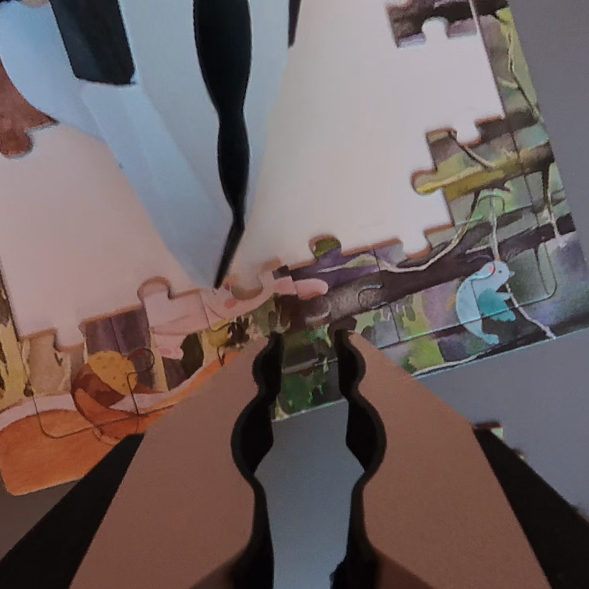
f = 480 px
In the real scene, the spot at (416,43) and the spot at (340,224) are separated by 7.3 centimeters, point to point.
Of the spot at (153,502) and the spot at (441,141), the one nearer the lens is the spot at (153,502).
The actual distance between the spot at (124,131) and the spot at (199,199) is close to 2.3 centimeters.
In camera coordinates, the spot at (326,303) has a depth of 17.1 centimeters.
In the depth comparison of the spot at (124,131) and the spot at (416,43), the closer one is the spot at (124,131).
